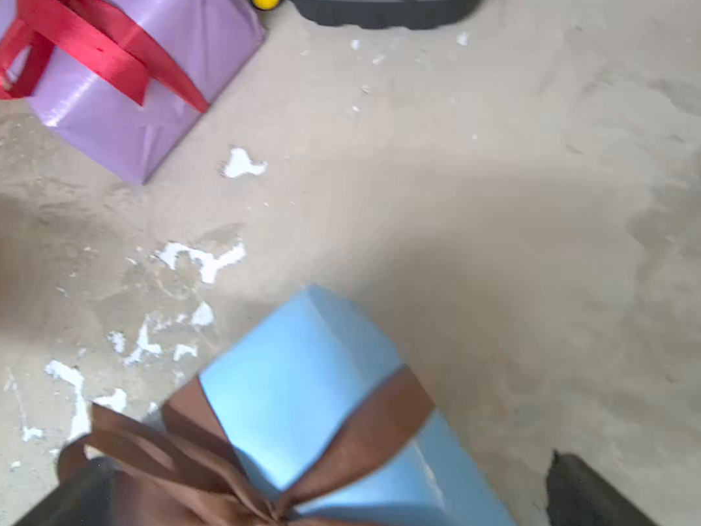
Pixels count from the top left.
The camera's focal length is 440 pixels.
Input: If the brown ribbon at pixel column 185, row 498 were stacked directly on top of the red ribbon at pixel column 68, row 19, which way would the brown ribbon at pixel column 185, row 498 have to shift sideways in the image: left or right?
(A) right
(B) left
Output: B
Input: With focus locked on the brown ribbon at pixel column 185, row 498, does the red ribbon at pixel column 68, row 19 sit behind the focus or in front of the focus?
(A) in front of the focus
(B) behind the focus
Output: B
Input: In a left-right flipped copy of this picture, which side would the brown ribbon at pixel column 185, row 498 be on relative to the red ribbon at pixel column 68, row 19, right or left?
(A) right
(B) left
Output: B
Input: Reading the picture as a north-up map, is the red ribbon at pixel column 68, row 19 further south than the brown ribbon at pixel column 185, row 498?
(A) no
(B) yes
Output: A
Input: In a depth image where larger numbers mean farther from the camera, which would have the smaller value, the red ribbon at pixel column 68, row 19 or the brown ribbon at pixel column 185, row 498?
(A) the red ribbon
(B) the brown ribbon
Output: B
